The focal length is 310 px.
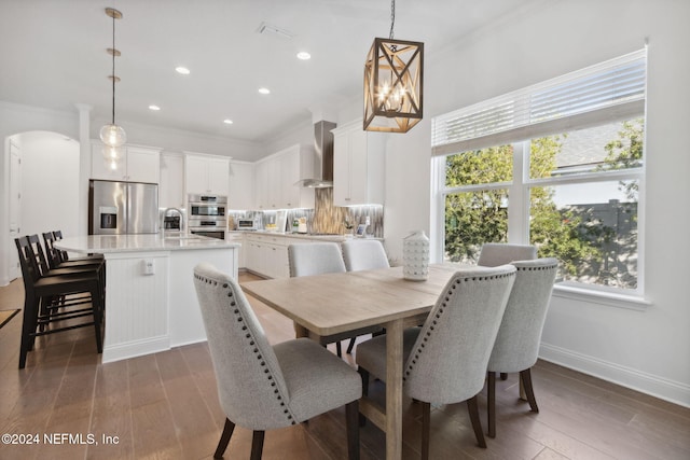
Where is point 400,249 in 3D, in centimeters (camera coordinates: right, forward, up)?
(71, 398, -25)

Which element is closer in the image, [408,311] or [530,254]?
[408,311]

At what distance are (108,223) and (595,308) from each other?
6.78 m

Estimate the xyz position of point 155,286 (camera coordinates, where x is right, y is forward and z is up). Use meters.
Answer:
(-1.60, 2.65, -0.47)

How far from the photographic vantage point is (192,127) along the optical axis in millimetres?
6348

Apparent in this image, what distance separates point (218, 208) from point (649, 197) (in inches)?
257

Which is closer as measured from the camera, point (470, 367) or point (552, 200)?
point (470, 367)

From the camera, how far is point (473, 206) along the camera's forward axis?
10.8ft

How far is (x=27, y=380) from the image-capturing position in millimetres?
2146

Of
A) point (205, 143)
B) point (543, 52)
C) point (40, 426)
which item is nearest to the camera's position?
point (40, 426)

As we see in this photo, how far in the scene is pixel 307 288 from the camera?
1.69m

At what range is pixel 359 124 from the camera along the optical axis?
13.7 ft

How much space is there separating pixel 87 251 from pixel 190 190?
4.22 m

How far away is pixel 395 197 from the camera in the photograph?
4.07m

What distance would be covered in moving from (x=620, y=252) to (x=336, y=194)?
10.8 feet

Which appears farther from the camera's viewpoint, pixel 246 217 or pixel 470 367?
pixel 246 217

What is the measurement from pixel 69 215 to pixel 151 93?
3542mm

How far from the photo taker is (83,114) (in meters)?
5.22

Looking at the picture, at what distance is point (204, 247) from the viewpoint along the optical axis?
2.85m

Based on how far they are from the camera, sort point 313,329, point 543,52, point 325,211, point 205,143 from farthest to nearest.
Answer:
point 205,143, point 325,211, point 543,52, point 313,329

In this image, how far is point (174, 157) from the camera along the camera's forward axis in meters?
6.32

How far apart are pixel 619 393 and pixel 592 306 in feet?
1.93

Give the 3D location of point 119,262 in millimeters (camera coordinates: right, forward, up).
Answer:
(-1796, 2488, -257)
